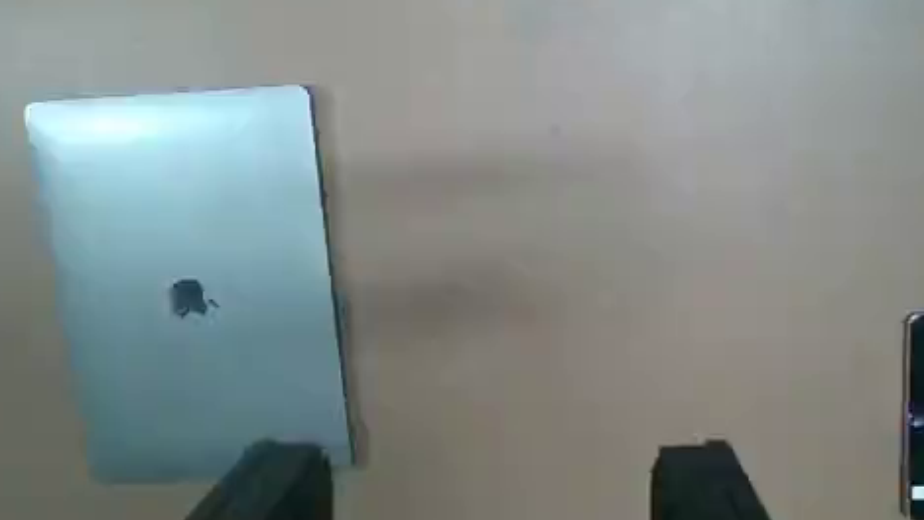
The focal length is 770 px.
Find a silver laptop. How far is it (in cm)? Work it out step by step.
Position in the image: (184, 211)
Opposite edges: (58, 299), (330, 267)
Size in pixels = sqrt((330 - 58)^2 + (299 - 267)^2) = 274 px
True size ≈ 21.5 cm
Depth = focal length * true size / size in pixels = 770 * 21.5 / 274 = 60.4 cm
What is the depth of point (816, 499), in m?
0.595
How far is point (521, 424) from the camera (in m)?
0.590
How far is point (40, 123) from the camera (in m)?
0.554
